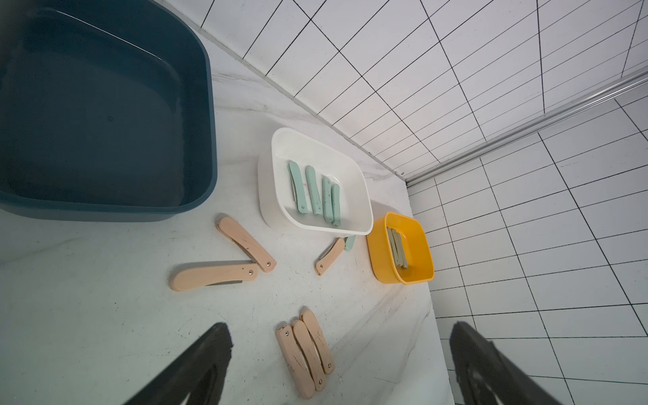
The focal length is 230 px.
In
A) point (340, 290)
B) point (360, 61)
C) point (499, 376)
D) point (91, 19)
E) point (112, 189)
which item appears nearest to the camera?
point (499, 376)

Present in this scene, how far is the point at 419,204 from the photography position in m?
0.944

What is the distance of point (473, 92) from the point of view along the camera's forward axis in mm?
602

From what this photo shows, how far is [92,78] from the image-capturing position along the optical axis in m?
0.248

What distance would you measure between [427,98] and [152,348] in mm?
692

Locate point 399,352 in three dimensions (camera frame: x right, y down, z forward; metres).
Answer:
(0.144, 0.317, 0.516)

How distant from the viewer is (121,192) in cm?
23.5

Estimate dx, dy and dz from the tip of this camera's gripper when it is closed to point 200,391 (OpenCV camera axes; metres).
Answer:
(-0.049, 0.013, -0.014)

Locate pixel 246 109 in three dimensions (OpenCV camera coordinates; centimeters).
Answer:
(-15.8, -15.6, 40.2)

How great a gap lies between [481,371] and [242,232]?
0.976 ft

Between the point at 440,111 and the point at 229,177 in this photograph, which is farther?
the point at 440,111

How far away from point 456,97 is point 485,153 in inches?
11.84

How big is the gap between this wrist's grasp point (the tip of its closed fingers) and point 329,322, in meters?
0.327

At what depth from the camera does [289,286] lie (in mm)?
355

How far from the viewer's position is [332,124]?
64.9cm

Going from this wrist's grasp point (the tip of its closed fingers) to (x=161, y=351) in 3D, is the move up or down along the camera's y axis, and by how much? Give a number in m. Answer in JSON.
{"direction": "down", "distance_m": 0.085}

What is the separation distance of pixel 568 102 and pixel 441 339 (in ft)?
2.565

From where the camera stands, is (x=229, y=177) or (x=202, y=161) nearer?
(x=202, y=161)

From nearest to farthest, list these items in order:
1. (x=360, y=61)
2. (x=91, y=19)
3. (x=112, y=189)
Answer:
(x=112, y=189)
(x=91, y=19)
(x=360, y=61)

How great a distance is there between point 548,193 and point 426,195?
36.4 cm

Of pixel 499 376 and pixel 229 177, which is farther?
pixel 229 177

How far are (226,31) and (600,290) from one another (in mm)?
990

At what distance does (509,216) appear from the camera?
720mm

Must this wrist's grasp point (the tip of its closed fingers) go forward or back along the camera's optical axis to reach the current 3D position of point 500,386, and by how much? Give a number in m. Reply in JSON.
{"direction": "back", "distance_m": 0.031}

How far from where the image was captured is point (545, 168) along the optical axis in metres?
0.687

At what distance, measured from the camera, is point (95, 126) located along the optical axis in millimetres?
237

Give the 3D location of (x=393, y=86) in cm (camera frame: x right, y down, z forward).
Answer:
(14.3, -26.9, 56.3)
